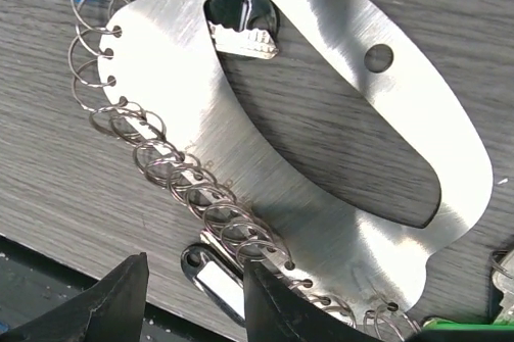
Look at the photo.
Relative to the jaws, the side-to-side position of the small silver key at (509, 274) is 10 centimeters to the right.
